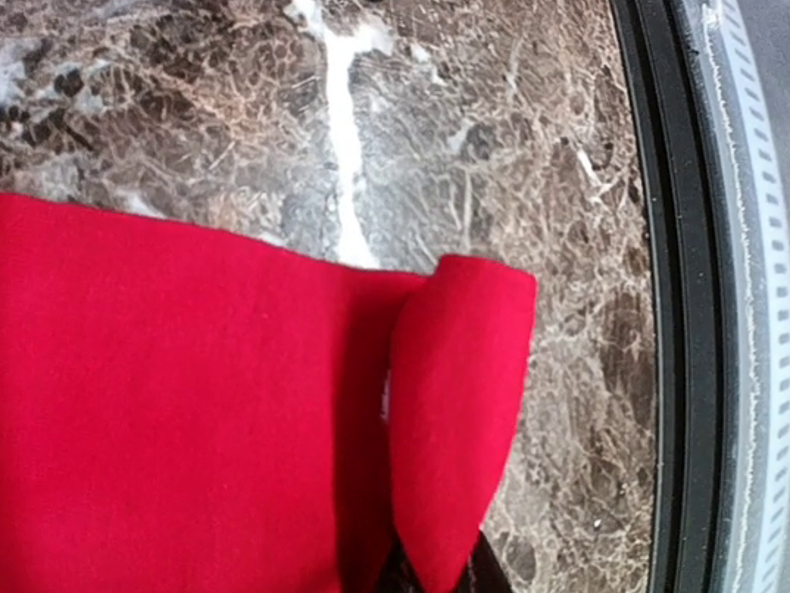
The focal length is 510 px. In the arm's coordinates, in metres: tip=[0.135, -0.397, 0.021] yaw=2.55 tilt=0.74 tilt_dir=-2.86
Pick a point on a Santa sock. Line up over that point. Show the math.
Santa sock: at (194, 465)
Spot straight below the gripper: (417, 532)
Error right in the image ~ -0.045 m
Error up in the image ~ 0.020 m
Image right, in the arm's axes = (cos(yaw), sin(yaw)) = (cos(2.55), sin(2.55)) = (-0.830, 0.558)
Image up, in the arm's axes = (-sin(yaw), cos(yaw)) = (-0.558, -0.830)
Move = error right * image right + error up * image up = -0.045 * (-0.830, 0.558) + 0.020 * (-0.558, -0.830) = (0.026, -0.042) m
Goal = tip + move = (0.135, -0.397) + (0.026, -0.042) = (0.161, -0.439) m
Distance to move = sqrt(0.026**2 + (-0.042)**2) = 0.049 m
Lined up to begin with (within 0.02 m)? 0.049 >= 0.02, so no
